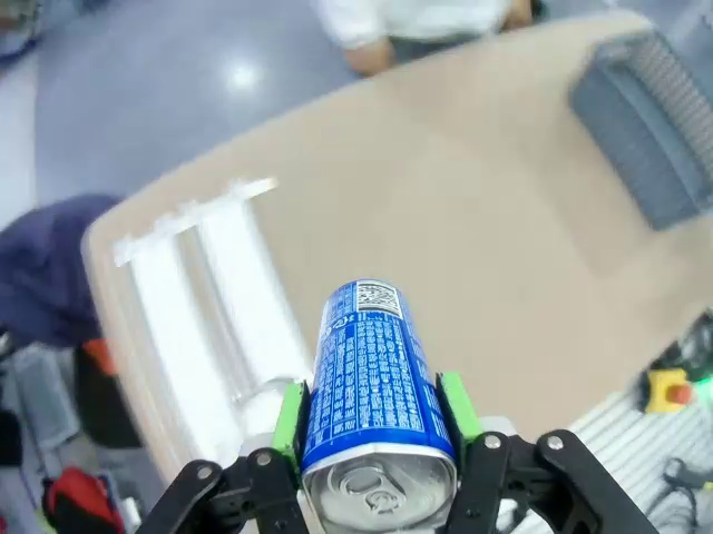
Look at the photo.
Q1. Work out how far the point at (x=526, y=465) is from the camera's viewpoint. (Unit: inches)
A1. Approximately 3.9 inches.

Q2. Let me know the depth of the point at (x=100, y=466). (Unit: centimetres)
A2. Estimated at 133.1 centimetres.

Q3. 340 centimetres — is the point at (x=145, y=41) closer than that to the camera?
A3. yes

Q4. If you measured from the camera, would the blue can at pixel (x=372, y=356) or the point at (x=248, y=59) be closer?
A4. Going with the blue can at pixel (x=372, y=356).

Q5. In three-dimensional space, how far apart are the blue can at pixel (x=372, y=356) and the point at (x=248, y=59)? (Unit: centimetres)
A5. The distance is about 180.2 centimetres.

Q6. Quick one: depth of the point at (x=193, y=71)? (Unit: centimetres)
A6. I'd say 152.8 centimetres.

